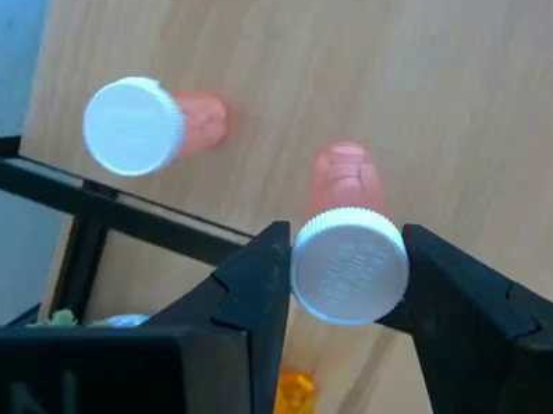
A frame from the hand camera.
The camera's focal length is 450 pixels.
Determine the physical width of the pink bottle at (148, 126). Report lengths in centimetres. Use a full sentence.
A grasp on the pink bottle at (148, 126) requires a jaw opening of about 2.5 centimetres.
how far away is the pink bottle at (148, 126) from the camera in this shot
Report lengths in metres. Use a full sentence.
The estimated depth of the pink bottle at (148, 126) from the camera is 0.120 metres.
